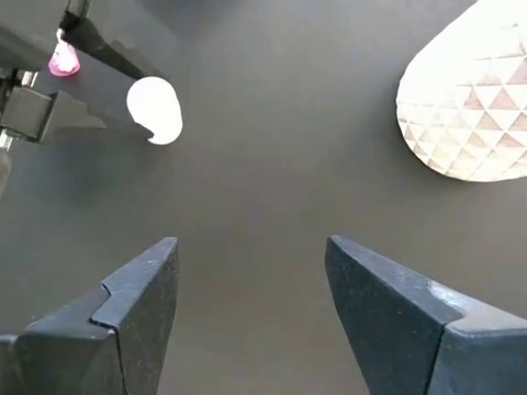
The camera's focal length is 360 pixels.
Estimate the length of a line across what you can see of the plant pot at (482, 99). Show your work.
Real span ≈ 12.1 cm
Edge pixels: (445, 28), (519, 177)
Span in pixels = √((519 - 445)² + (177 - 28)²) = 166 px
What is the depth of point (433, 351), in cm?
6.4
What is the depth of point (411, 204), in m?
0.298
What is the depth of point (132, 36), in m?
0.301
